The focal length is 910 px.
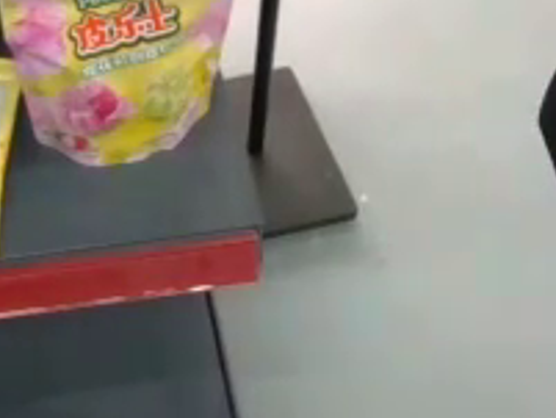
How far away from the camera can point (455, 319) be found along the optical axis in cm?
136.0

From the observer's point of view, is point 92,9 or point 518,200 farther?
point 518,200

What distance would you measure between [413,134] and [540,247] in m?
0.259

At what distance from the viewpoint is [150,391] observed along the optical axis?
108.9 centimetres

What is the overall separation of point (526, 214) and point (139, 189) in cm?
88.6

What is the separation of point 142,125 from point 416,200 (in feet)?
2.646

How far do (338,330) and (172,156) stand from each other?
2.041 ft

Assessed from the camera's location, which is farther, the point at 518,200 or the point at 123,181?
the point at 518,200

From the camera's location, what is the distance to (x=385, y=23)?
165.6 cm

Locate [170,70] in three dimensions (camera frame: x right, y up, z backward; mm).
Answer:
(-82, 106, -697)

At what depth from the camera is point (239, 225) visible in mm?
728

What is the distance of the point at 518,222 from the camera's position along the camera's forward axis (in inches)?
57.71

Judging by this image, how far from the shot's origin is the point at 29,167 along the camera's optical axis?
734 millimetres

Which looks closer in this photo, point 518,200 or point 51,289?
point 51,289

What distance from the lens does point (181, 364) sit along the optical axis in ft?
3.648

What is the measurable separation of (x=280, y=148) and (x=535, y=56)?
1.761ft

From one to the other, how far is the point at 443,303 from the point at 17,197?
2.630ft

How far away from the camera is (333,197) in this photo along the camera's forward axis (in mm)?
1375

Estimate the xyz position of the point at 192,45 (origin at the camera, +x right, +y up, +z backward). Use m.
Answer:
(-0.064, 0.124, -0.690)

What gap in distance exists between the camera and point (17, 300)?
69.5 cm

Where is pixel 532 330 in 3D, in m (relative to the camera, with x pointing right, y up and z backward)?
(0.348, -0.167, -1.369)
